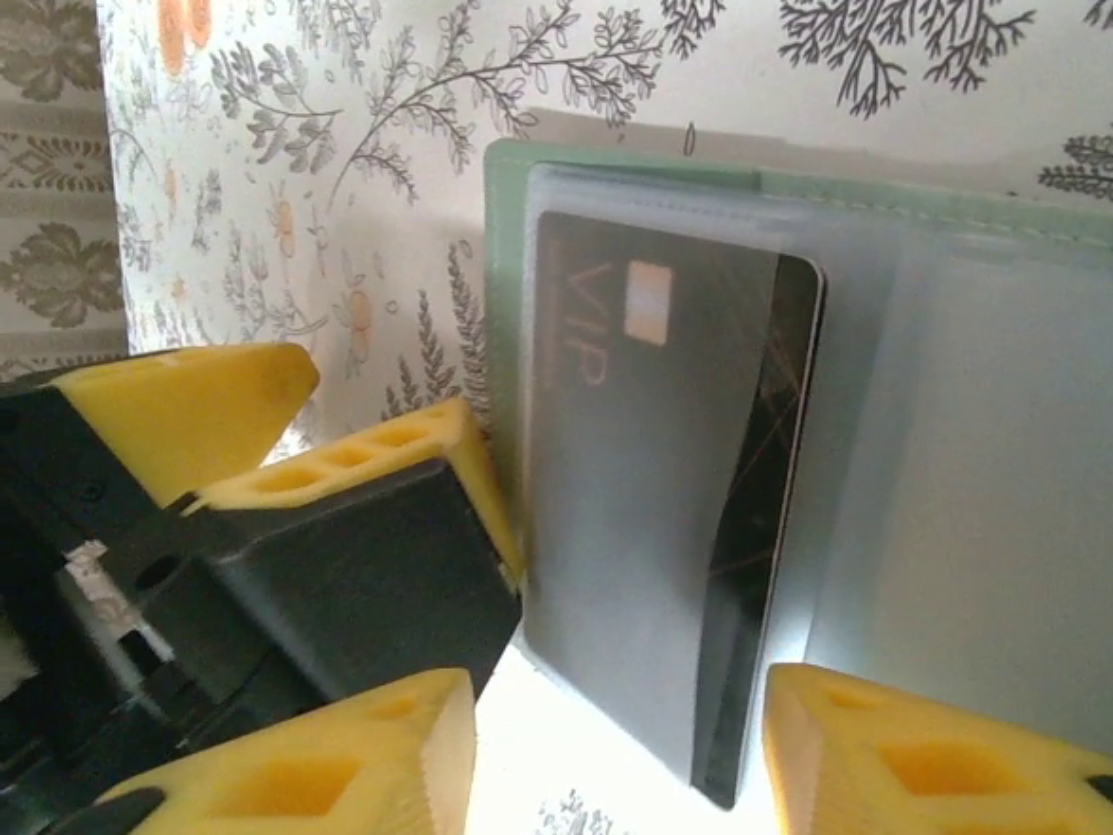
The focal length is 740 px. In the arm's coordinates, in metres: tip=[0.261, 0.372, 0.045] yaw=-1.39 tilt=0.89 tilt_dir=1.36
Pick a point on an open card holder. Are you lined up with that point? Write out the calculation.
Open card holder: pixel (504, 286)
Spot straight below the gripper: (730, 647)
Gap right in the image ~ -0.053 m
Gap up in the image ~ 0.053 m
Image right, in the arm's axes = (cos(yaw), sin(yaw)) = (cos(-1.39), sin(-1.39)) = (0.180, -0.984)
Image up, in the arm's axes = (-sin(yaw), cos(yaw)) = (0.984, 0.180)
Move = gap right * image right + gap up * image up = -0.053 * (0.180, -0.984) + 0.053 * (0.984, 0.180) = (0.043, 0.062) m
Goal = tip + move = (0.261, 0.372) + (0.043, 0.062) = (0.304, 0.434) m
Length of the move = sqrt(0.043**2 + 0.062**2) = 0.075 m
Lined up (within 0.02 m)? 0.075 >= 0.02, so no
